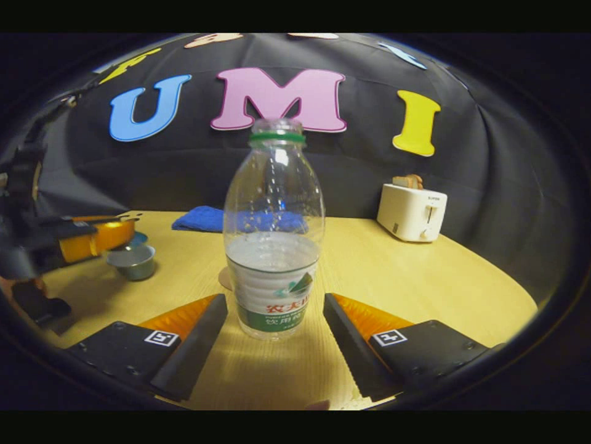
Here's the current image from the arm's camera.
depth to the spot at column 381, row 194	60.1 centimetres
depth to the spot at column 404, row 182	50.1 centimetres
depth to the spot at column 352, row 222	61.4 centimetres
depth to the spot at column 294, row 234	11.5 centimetres
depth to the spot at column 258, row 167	11.0 centimetres
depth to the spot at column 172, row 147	48.4 centimetres
